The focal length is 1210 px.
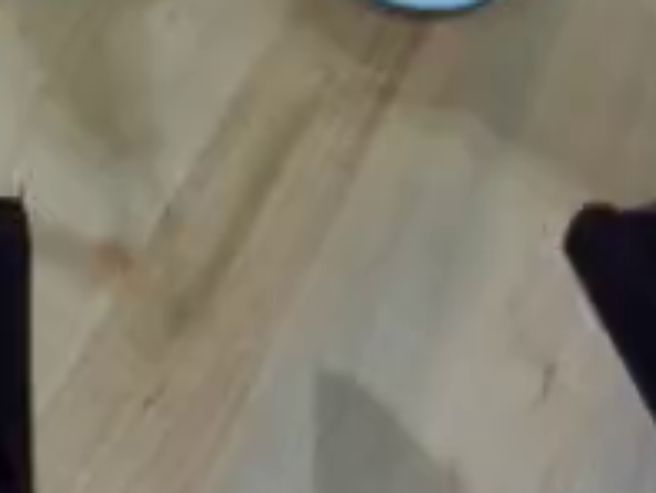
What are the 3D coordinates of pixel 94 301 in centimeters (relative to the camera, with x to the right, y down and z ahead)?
(-6.6, 1.6, 34.6)

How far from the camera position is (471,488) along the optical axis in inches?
14.21

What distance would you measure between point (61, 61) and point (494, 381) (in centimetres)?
16.0

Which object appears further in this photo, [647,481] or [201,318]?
[647,481]

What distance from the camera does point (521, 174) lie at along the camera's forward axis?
1.335ft

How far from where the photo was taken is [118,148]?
14.45 inches

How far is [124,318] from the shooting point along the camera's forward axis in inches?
13.69

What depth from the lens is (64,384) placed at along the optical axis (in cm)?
33.4

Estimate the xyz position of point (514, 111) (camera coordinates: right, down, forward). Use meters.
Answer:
(0.058, -0.044, 0.415)

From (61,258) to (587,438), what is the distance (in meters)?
0.157

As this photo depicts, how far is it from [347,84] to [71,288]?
0.116 m

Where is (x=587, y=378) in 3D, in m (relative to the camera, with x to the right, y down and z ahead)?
(0.072, 0.037, 0.386)

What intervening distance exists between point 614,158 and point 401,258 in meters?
0.084

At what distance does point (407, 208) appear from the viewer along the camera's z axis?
1.278 ft

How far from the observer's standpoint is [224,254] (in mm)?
365

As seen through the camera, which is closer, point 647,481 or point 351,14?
point 647,481

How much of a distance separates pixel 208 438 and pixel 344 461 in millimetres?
38

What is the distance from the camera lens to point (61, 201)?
1.164 feet

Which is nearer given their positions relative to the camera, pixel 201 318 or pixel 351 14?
pixel 201 318

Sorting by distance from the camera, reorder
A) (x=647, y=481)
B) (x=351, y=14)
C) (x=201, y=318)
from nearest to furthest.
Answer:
(x=201, y=318) < (x=647, y=481) < (x=351, y=14)

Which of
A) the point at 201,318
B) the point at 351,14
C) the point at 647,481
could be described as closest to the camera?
the point at 201,318

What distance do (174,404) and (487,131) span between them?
0.140m

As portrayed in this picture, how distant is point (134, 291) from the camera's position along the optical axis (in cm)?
35.2
